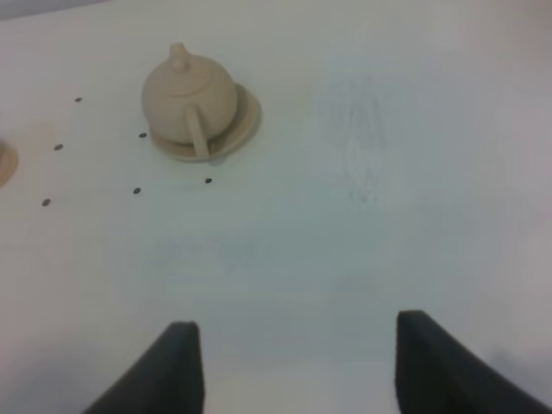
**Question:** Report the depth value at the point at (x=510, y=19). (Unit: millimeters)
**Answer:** I'd estimate 546 mm.

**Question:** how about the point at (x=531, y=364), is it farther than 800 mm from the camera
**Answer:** no

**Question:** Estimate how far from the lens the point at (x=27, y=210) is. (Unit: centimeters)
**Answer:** Close to 51.0 cm.

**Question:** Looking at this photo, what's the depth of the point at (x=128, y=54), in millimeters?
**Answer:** Somewhere near 639 mm.

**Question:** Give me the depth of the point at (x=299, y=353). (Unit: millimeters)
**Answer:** That's 377 mm.

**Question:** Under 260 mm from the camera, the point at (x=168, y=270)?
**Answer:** no

